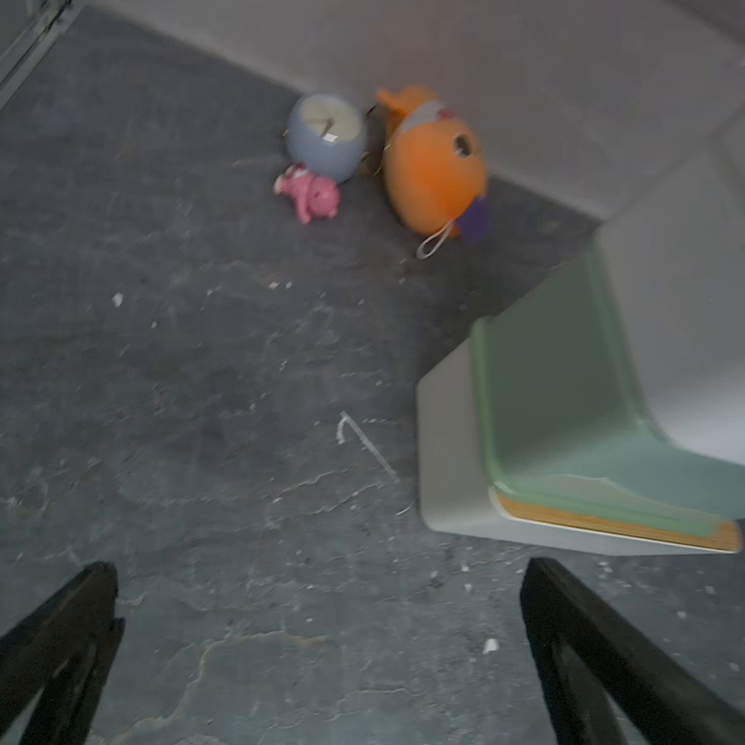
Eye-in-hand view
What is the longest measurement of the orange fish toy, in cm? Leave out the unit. 16.3
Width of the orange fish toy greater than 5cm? Yes
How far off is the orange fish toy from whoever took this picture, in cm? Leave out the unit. 38.7
